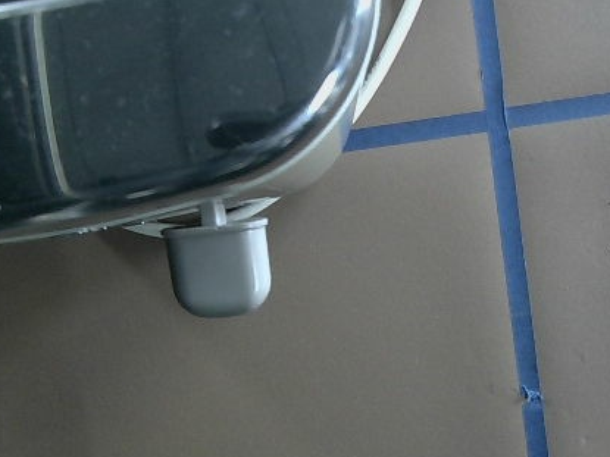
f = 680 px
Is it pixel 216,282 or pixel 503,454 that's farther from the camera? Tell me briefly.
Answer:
Pixel 503,454 is the farther one.
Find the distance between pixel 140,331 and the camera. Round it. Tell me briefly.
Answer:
Somewhere near 0.33 metres.
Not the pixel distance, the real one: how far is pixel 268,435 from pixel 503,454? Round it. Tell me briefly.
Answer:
I'd say 0.12 metres.
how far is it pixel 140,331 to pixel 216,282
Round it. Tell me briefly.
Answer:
Somewhere around 0.15 metres.
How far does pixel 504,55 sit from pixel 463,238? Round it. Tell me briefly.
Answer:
roughly 0.09 metres
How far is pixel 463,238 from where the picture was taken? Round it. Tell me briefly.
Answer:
It's 0.32 metres away.
